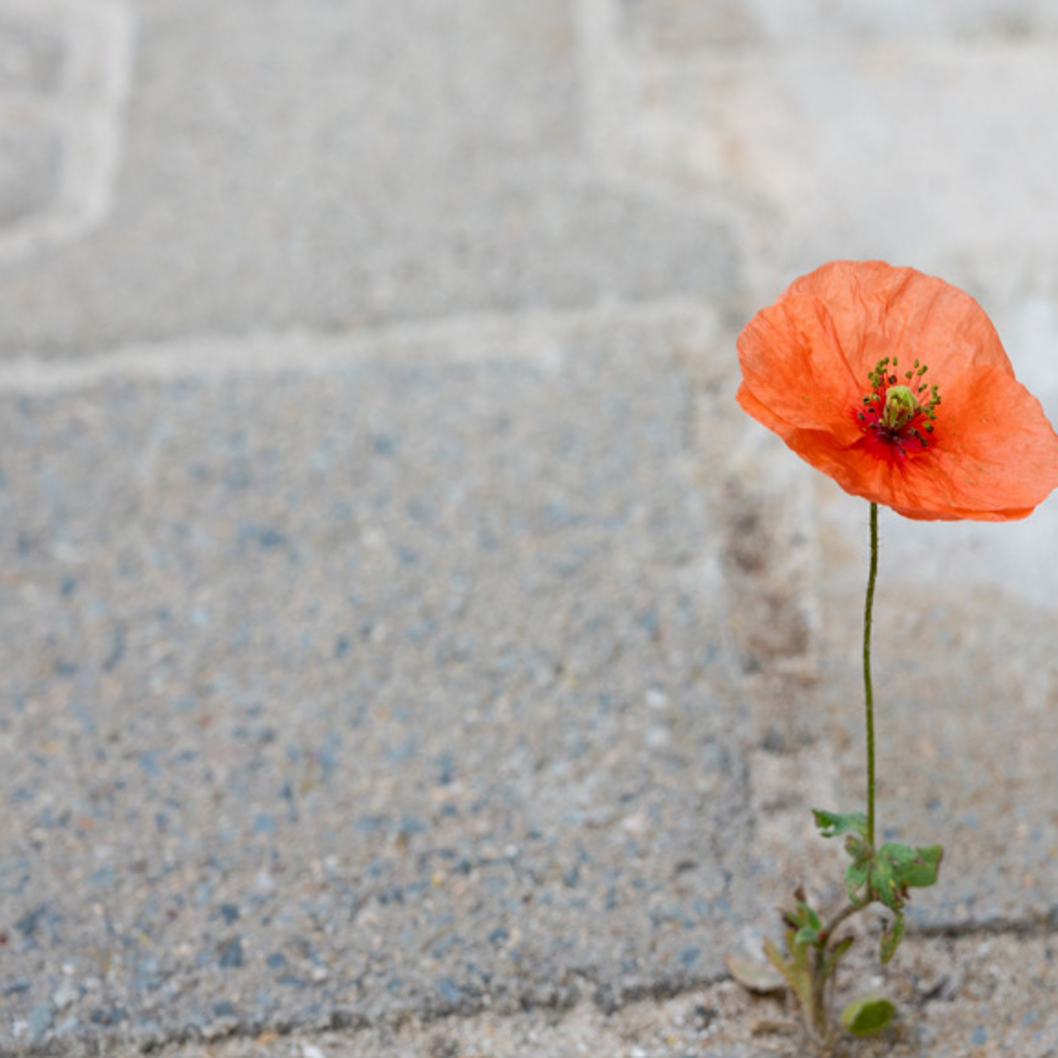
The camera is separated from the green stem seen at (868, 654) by 0.374 m.
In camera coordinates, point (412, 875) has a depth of 0.429 m.
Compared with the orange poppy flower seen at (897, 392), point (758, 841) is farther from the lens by 0.089 m.
